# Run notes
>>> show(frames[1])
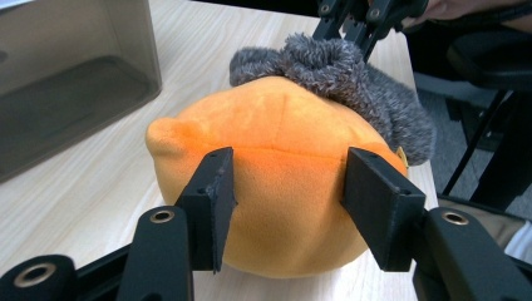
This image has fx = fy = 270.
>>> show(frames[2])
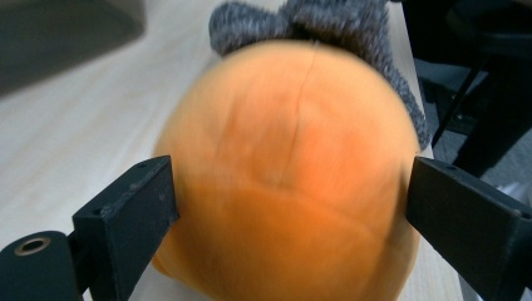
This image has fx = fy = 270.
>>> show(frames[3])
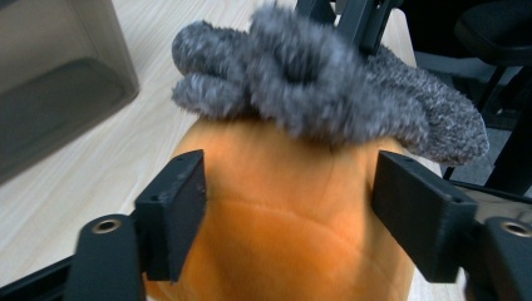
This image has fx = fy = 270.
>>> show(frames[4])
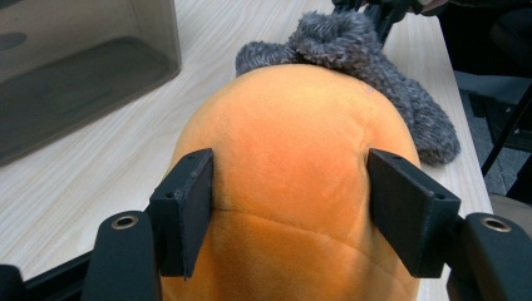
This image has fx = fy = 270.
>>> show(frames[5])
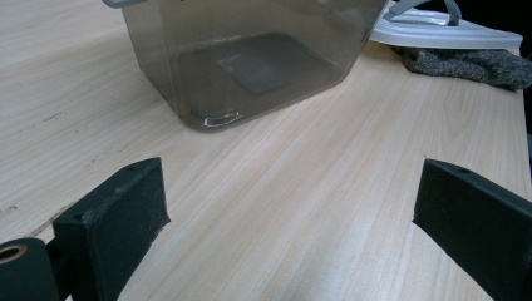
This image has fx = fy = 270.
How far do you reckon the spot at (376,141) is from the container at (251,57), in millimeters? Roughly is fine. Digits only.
135

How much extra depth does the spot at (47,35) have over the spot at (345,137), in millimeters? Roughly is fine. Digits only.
38

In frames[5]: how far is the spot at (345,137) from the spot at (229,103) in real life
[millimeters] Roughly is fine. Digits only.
107

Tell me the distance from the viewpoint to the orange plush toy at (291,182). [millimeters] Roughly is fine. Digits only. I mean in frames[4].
90

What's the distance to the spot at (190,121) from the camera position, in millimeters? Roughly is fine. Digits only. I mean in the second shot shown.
103

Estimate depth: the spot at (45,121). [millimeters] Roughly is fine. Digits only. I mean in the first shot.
219

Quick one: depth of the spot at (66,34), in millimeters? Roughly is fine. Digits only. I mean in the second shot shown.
249

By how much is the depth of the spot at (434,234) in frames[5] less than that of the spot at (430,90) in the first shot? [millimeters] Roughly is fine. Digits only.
1268

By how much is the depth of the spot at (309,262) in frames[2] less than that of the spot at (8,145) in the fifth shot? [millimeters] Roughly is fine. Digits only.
100

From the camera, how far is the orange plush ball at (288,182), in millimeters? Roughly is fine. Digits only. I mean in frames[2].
86

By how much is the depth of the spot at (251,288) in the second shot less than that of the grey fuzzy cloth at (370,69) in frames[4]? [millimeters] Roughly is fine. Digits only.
67

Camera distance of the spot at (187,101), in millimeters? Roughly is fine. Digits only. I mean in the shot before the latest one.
256

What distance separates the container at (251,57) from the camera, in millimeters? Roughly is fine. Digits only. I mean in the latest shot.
187

